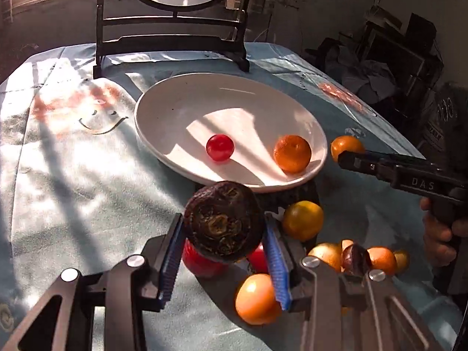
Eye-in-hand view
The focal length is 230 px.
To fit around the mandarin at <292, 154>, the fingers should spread 4.7 centimeters.
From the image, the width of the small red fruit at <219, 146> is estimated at 3.1 centimeters.
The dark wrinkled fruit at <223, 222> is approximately 4.0 centimeters in width.
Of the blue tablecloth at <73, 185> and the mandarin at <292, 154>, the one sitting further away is the mandarin.
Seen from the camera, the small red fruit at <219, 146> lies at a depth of 24.7 centimeters.
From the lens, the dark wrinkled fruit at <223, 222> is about 10.7 centimeters away.
